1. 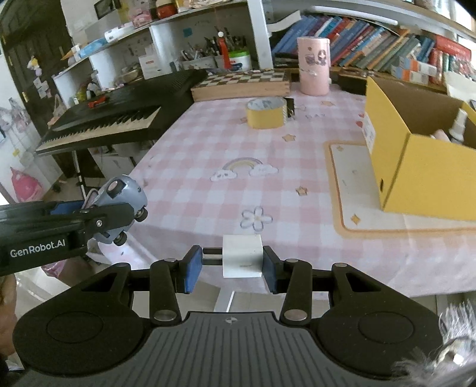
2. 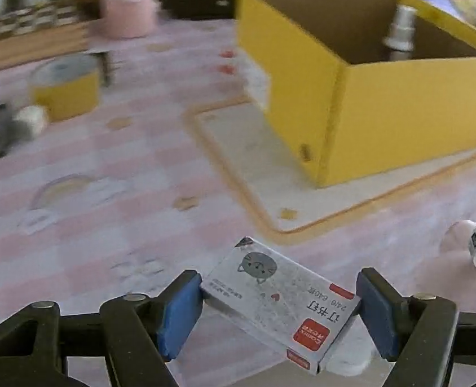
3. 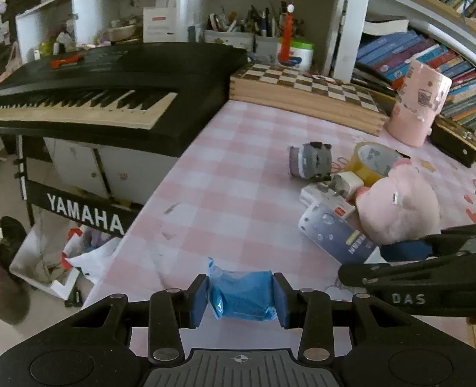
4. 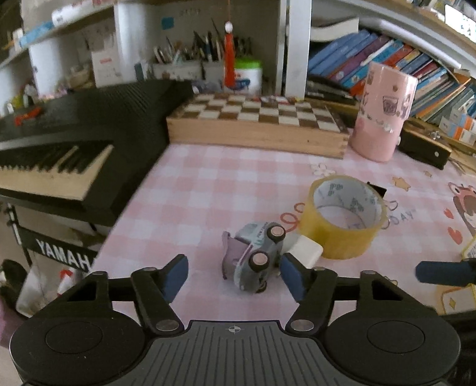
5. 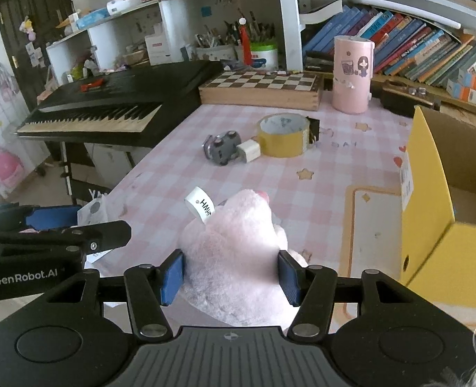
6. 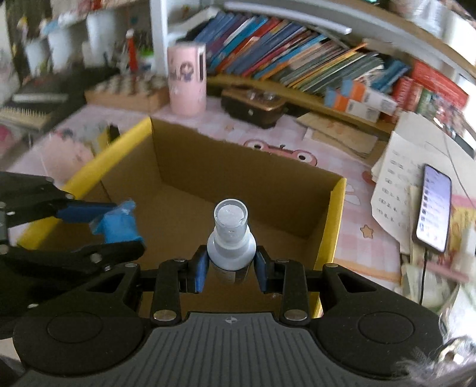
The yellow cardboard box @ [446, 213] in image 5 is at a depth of 15.1 cm.
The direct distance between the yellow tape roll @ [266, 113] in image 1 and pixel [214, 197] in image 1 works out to 20.9 cm.
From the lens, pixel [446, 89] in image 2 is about 33.8 cm away.
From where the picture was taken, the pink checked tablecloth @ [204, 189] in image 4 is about 28.1 cm away.
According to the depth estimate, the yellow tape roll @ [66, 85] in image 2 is 41.5 cm from the camera.
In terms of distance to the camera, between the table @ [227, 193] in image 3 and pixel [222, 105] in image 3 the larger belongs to pixel [222, 105] in image 3.
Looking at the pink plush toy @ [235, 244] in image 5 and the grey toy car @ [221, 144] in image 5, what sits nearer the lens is the pink plush toy.
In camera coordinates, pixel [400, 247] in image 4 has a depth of 21.3 cm.
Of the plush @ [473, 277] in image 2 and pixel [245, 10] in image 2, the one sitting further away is pixel [245, 10] in image 2.
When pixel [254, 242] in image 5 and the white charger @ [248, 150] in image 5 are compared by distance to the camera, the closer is pixel [254, 242] in image 5.
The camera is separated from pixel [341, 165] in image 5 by 38.4 cm.
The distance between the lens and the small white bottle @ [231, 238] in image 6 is 10.6 cm.
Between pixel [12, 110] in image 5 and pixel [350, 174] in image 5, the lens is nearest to pixel [350, 174] in image 5.
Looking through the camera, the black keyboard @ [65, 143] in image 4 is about 35.1 cm away.
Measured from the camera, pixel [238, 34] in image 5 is 74.1 cm away.
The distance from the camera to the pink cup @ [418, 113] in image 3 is 37.0 cm.
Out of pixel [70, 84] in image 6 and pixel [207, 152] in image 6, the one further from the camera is pixel [70, 84] in image 6.
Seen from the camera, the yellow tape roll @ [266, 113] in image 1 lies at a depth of 41.1 cm.
